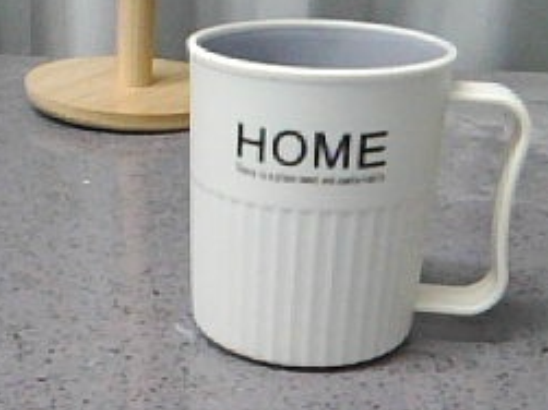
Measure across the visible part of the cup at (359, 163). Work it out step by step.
Real size ~ 11.4 cm
Opposite edges: (358, 22), (361, 362)
Size in pixels = sqrt((361 - 358)**2 + (362 - 22)**2) = 340 px
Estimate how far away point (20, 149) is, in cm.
54.7
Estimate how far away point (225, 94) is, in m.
0.303
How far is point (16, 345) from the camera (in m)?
0.345
